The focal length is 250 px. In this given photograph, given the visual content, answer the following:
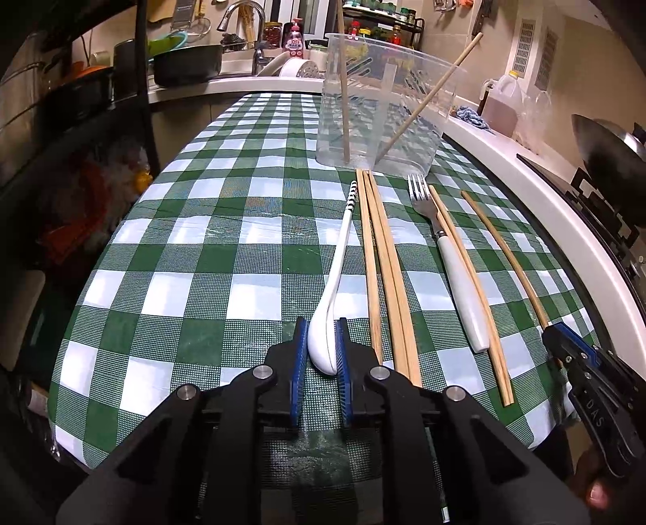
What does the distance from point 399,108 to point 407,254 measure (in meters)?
0.165

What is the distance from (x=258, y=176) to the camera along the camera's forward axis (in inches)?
9.23

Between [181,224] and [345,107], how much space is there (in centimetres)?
19.6

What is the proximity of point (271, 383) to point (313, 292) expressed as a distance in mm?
79

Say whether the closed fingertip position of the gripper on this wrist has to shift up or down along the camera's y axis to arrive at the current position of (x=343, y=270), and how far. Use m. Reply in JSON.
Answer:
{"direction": "up", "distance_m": 0.030}

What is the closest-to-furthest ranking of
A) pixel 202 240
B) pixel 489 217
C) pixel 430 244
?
pixel 202 240 < pixel 430 244 < pixel 489 217

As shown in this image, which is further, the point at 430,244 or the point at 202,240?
the point at 430,244

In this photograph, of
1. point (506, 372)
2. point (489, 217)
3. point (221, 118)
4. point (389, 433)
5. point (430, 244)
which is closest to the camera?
point (389, 433)

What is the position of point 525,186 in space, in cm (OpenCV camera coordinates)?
(29.8, -11.2, 26.2)

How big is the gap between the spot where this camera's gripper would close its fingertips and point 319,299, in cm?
2.0

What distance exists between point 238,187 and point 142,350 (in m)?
0.166

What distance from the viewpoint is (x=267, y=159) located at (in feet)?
0.869

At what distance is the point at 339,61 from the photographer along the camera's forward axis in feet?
0.599

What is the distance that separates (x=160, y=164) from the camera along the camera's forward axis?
69.0 centimetres

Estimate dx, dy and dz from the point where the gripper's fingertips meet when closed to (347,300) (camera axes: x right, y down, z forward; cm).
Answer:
(1.5, -1.2, 1.8)

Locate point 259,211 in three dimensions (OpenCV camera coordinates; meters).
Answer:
(-0.053, -0.042, 0.196)

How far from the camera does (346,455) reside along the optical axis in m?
0.086

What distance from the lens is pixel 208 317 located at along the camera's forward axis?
0.127m

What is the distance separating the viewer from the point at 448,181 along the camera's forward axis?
11.70 inches

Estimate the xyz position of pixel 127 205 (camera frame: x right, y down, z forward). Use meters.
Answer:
(-0.670, -0.196, 0.637)

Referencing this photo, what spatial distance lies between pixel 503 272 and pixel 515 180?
0.210 metres

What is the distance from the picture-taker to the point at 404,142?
0.824ft

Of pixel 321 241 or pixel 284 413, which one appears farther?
pixel 321 241

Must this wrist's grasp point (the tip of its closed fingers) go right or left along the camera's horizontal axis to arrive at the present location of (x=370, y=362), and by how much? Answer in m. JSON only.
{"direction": "right", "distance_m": 0.018}

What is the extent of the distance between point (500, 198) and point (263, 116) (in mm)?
437

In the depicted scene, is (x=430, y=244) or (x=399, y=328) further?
(x=430, y=244)

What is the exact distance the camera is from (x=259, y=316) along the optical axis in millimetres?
133
